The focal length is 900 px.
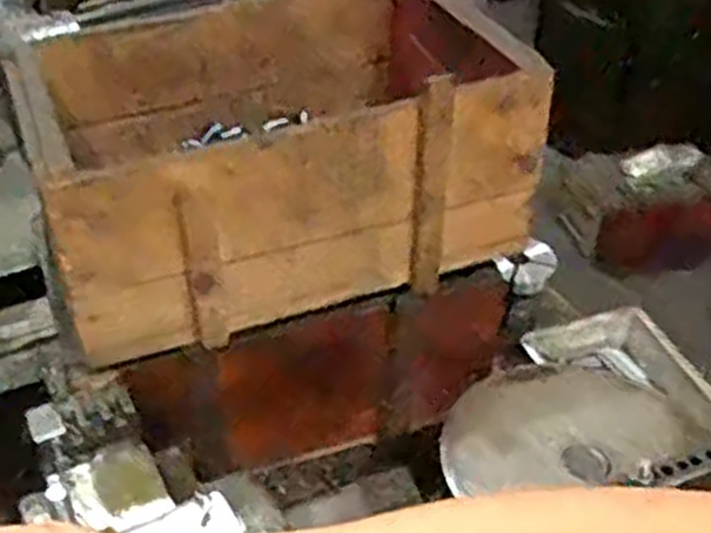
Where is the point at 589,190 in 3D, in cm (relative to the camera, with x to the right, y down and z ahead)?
(58.6, -18.9, 234.2)

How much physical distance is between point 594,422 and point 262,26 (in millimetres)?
420

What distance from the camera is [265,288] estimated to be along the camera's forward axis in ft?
2.113

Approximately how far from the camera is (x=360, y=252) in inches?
26.37

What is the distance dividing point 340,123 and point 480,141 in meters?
0.108

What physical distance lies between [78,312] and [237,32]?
0.303m

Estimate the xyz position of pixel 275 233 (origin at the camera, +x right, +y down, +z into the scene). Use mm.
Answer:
(-56, -23, 624)

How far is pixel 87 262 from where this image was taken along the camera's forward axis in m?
0.571

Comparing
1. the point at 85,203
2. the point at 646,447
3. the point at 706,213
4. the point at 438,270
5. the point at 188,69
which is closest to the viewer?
the point at 85,203

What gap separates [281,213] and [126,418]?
175 mm

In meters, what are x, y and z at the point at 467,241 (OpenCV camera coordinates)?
(0.084, -0.019, 0.693)

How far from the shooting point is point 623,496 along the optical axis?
0.336m

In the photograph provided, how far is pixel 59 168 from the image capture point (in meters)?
0.542

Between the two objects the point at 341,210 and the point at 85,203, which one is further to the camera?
the point at 341,210

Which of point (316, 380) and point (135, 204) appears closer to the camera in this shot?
point (135, 204)

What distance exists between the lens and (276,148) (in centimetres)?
58.0

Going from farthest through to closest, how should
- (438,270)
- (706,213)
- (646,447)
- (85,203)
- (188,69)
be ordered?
1. (706,213)
2. (188,69)
3. (438,270)
4. (646,447)
5. (85,203)

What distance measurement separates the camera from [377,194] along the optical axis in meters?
0.643

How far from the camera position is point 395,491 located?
60.8cm

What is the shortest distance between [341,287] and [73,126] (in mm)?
276

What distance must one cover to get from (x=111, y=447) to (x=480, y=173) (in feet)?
1.063

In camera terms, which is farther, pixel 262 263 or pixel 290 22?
pixel 290 22

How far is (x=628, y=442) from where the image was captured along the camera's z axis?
2.056 feet
